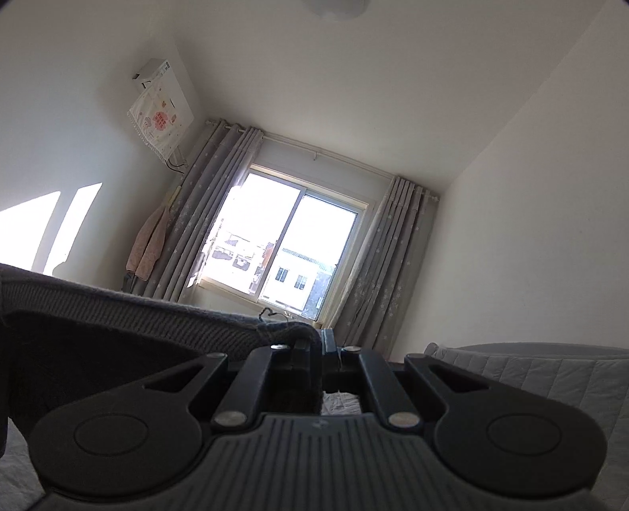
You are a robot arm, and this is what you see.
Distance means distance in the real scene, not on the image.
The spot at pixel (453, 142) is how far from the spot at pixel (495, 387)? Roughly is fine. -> 2.5 m
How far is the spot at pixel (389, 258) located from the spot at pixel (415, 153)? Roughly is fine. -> 1.0 m
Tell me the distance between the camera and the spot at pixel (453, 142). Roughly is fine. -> 2.1 m
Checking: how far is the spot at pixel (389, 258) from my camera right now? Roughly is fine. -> 2.8 m
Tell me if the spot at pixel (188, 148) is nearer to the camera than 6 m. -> yep
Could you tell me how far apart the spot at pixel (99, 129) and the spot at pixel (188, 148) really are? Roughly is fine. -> 1.3 m
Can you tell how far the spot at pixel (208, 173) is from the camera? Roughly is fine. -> 3.0 m
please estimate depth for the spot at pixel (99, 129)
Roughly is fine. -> 1.7 m
